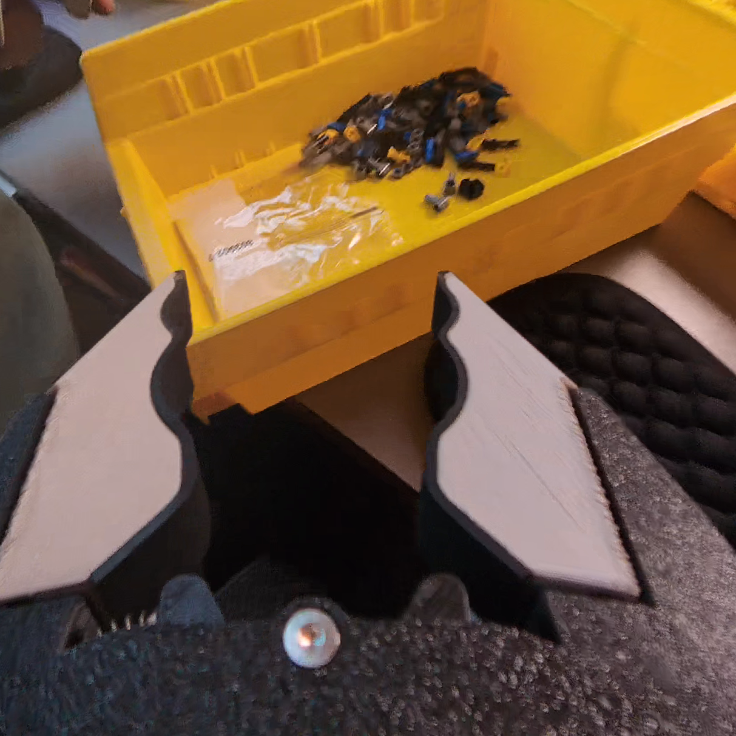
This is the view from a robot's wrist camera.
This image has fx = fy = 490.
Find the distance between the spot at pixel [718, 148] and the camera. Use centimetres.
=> The camera is 23.7 centimetres from the spot at pixel [718, 148].
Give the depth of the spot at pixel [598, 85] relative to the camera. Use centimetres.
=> I'd estimate 29.3 centimetres.
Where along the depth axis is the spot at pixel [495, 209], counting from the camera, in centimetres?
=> Roughly 18.4 centimetres from the viewpoint.
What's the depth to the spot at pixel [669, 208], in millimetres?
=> Roughly 279 millimetres from the viewpoint.
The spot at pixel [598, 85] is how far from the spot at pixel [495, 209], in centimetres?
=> Around 17.8 centimetres, point to point.
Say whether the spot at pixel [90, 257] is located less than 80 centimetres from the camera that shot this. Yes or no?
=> Yes.
